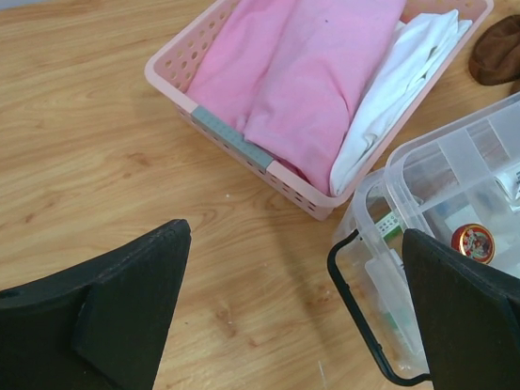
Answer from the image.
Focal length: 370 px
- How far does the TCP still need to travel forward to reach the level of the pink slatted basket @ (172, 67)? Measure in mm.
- 219 mm
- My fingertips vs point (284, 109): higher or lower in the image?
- lower
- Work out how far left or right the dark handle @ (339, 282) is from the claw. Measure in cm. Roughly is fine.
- 4 cm right
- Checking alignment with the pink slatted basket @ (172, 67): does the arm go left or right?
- left
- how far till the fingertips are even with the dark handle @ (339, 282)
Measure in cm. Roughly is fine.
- 6 cm
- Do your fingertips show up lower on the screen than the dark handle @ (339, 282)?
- no
